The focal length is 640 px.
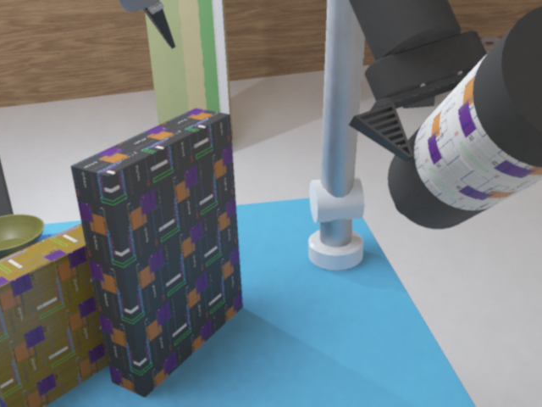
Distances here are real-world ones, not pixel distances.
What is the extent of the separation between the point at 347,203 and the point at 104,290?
0.409 metres

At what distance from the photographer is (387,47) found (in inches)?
19.96

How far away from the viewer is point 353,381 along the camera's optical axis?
807 mm

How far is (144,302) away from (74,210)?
2116 mm

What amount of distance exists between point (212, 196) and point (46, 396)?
31.5 cm

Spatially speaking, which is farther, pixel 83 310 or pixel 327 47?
pixel 327 47

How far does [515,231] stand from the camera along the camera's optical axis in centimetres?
245.9

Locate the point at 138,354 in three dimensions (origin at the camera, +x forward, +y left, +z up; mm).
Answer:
(765, 157, -179)

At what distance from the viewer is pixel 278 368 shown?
83.4 centimetres

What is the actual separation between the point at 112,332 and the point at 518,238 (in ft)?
6.530

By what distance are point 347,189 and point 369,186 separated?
6.276ft

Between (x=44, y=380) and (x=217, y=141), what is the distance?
356 mm

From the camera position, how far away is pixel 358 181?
100.3 cm

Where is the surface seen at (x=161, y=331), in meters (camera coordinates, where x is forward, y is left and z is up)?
(0.794, 0.135, -0.158)

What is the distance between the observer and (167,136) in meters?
0.753

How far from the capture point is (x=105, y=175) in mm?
662

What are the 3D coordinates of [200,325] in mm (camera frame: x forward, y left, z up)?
(866, 95, -164)

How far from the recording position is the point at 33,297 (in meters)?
0.732

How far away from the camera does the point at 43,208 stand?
2.785 meters
